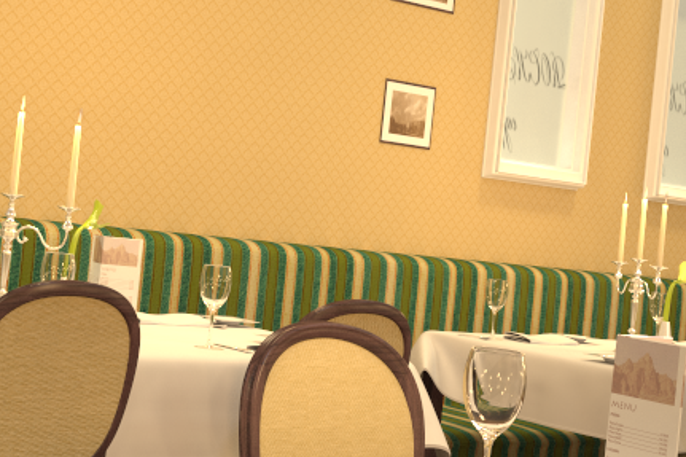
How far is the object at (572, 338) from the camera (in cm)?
575.7
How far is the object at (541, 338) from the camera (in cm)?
551.4
